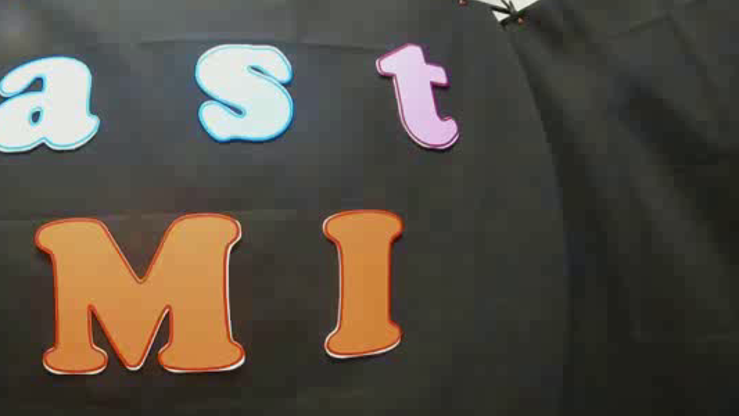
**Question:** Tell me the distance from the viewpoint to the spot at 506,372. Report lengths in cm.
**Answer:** 93.9

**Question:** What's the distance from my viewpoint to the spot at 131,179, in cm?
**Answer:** 68.1

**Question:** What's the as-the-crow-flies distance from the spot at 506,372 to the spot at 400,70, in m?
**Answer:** 0.788

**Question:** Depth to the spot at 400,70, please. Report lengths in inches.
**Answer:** 39.7

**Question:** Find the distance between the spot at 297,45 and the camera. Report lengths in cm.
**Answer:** 90.1

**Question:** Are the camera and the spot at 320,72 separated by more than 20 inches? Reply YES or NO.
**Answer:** YES

